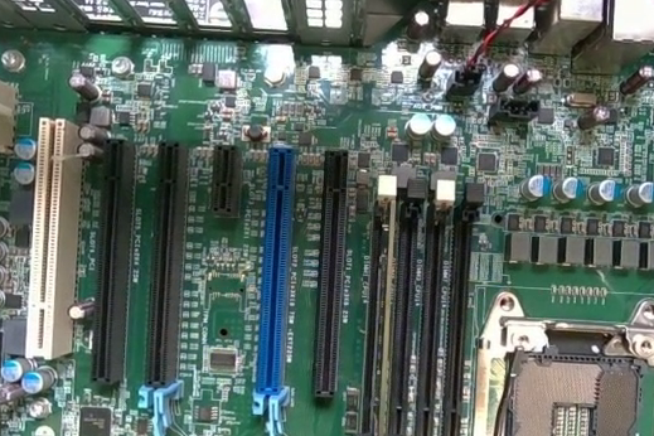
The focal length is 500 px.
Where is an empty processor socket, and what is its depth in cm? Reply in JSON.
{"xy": [575, 427], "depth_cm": 18.9}
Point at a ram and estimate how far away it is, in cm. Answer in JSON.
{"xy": [382, 334], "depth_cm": 18.9}
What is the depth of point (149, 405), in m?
0.18
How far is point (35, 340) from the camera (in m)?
0.17
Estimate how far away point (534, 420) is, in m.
0.19
